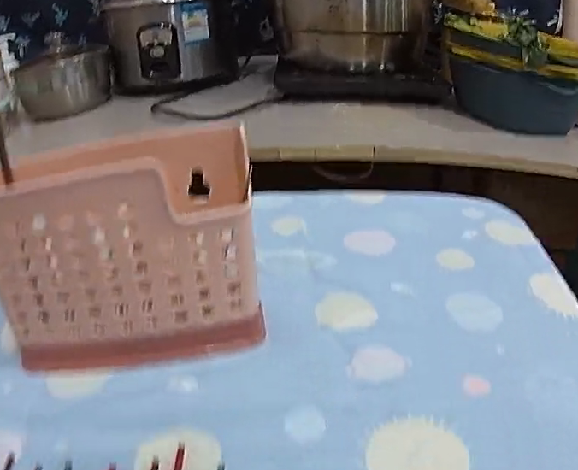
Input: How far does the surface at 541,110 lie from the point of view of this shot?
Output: 71.0 cm
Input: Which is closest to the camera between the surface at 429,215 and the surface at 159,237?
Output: The surface at 159,237
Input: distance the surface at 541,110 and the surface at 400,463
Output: 62.4 cm
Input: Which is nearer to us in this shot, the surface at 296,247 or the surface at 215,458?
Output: The surface at 215,458
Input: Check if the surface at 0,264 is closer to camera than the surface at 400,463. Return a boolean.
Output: False
